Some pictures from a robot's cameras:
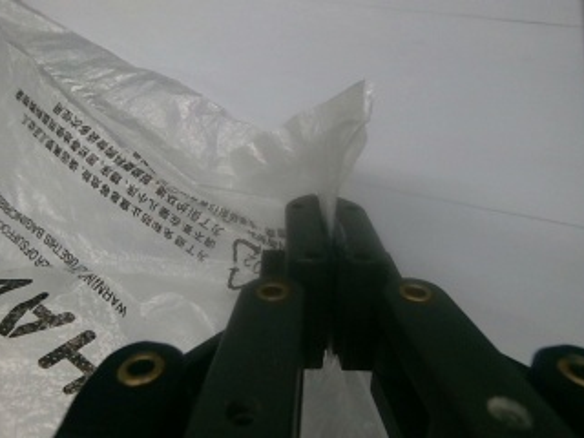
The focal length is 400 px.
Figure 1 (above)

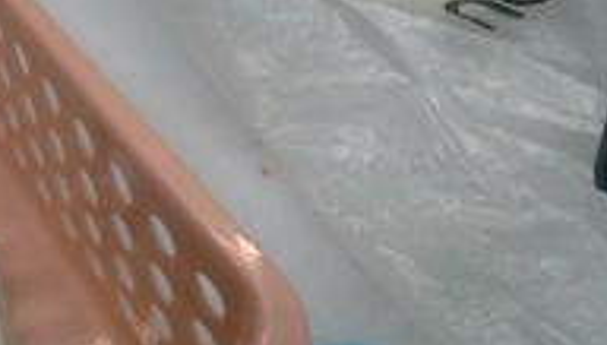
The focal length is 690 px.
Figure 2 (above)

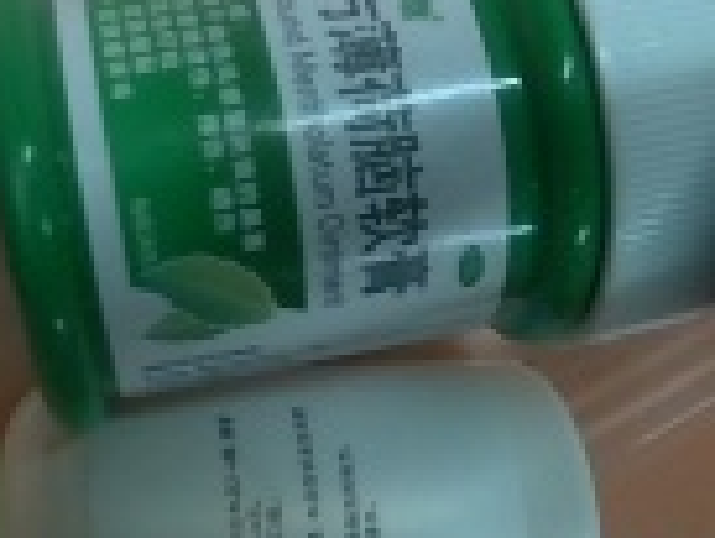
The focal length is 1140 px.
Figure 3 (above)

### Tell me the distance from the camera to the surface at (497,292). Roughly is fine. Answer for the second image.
21 centimeters

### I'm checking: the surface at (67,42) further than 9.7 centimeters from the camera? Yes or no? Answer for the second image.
Yes

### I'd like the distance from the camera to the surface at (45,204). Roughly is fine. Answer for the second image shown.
19 centimeters

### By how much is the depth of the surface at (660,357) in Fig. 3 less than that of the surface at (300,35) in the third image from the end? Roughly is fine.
3 centimeters

